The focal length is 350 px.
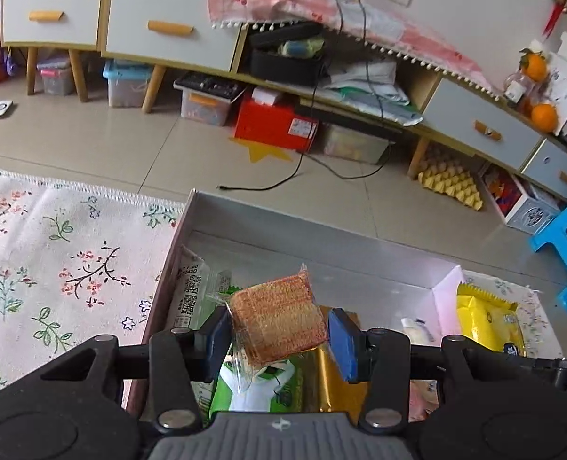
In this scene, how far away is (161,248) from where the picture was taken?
265 mm

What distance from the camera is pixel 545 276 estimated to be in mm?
1025

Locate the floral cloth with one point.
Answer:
[0, 273]

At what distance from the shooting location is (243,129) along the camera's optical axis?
3.169 feet

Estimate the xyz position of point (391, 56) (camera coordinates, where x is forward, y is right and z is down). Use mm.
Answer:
(881, 309, -496)

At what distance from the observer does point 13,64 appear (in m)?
0.792

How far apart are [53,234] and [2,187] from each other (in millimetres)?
89

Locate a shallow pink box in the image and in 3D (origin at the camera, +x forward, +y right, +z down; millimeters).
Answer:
(369, 260), at (303, 75, 27)

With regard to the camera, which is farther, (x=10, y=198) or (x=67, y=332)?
(x=10, y=198)

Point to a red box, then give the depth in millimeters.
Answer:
(275, 125), 955 millimeters

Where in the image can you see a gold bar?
(337, 385)

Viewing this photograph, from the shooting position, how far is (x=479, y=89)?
2.743 ft

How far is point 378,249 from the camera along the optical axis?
0.969 feet

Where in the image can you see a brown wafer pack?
[278,320]

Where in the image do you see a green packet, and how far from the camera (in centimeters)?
[257, 390], 16.7 centimeters

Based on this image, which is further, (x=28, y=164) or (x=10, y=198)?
(x=28, y=164)

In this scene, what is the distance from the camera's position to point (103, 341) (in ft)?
0.285

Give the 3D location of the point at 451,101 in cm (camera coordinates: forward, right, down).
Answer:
(87.6, 48.0, -36.9)

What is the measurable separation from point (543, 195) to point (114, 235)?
1.419 meters

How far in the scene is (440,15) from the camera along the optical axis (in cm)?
92.6

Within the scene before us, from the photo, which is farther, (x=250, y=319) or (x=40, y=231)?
(x=40, y=231)

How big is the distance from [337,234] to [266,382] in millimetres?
147

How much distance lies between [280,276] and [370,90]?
749 millimetres
